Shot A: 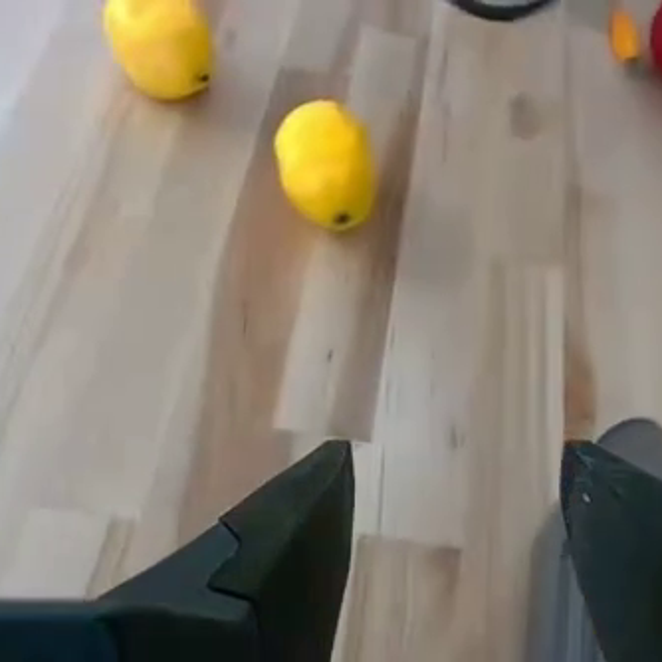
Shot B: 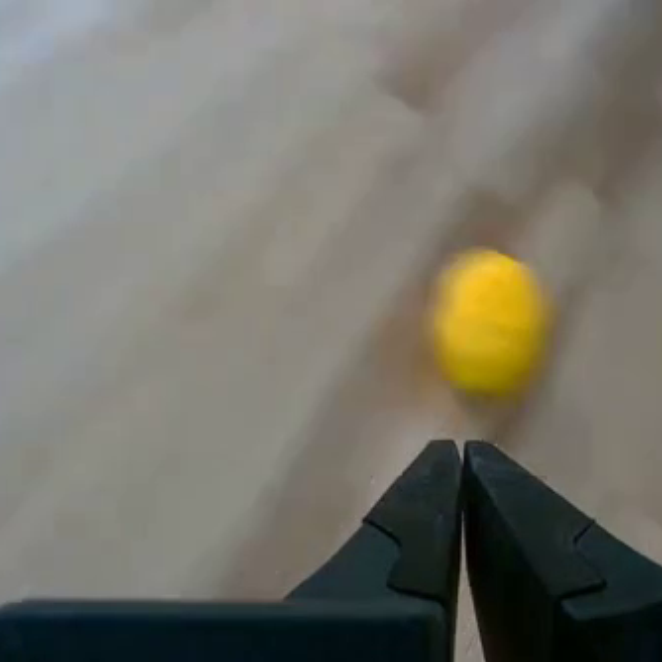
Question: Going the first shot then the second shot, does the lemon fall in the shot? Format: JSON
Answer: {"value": "yes"}

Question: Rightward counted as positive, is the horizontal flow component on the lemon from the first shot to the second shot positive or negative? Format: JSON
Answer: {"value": "positive"}

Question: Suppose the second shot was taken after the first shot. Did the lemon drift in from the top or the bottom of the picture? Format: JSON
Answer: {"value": "the top"}

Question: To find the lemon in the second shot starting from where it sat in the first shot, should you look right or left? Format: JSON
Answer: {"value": "right"}

